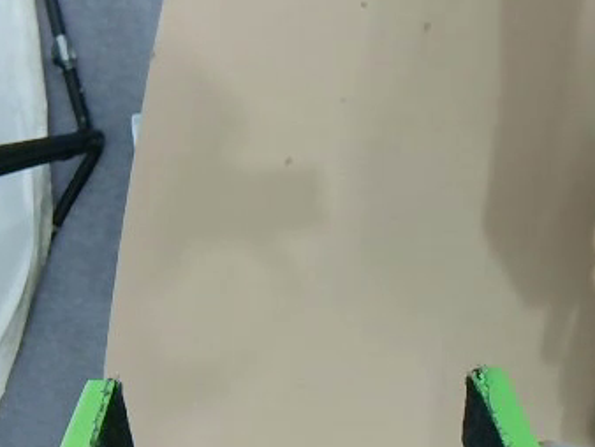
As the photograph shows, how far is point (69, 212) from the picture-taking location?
1.183m

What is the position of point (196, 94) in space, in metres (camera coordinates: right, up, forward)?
(-0.050, 0.063, 0.305)

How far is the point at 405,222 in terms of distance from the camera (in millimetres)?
320

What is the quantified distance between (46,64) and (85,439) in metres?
1.147

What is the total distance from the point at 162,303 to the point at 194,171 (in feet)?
0.234

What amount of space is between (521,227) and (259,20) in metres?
0.171

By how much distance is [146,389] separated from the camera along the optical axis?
0.337m

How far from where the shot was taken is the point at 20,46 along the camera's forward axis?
1075 millimetres

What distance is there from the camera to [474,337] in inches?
13.14

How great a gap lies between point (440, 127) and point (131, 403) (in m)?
0.223

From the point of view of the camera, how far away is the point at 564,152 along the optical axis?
314mm

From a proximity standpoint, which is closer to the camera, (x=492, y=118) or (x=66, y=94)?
(x=492, y=118)

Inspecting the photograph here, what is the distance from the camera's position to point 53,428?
1.285 metres

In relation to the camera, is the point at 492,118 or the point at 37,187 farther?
the point at 37,187

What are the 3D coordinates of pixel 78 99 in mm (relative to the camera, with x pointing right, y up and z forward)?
(-403, 226, 1113)

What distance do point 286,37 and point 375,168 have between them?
7.8 centimetres

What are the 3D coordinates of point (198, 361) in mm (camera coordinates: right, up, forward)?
(-53, -74, 334)

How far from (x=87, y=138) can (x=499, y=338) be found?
0.844 meters

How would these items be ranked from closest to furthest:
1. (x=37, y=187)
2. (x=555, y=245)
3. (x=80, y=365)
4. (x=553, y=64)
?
(x=553, y=64) < (x=555, y=245) < (x=37, y=187) < (x=80, y=365)

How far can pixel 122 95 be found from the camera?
1.145 meters

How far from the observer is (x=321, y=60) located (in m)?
0.303

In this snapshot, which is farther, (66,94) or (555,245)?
(66,94)

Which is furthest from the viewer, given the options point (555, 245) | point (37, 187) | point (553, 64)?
point (37, 187)
